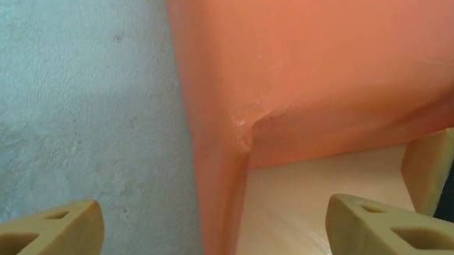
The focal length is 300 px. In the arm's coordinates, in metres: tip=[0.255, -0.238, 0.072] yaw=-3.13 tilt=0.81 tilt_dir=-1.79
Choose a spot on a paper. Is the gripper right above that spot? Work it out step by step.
Paper: at (298, 33)
Spot straight below the gripper: (183, 208)
Gap right in the picture ≈ 0.022 m
Gap up in the picture ≈ 0.053 m
Picture right, in the arm's axes = (cos(yaw), sin(yaw)) = (cos(-3.13), sin(-3.13)) = (-1.000, -0.012)
Picture up, in the arm's axes = (-sin(yaw), cos(yaw)) = (0.012, -1.000)
Move = gap right × picture right + gap up × picture up = 0.022 × (-1.000, -0.012) + 0.053 × (0.012, -1.000) = (-0.021, -0.053) m
New position = tip + move = (0.255, -0.238) + (-0.021, -0.053) = (0.234, -0.291) m
Distance to move = √((-0.021)² + (-0.053)²) = 0.057 m
Lined up (within 0.02 m)? 0.057 ≥ 0.02, so no
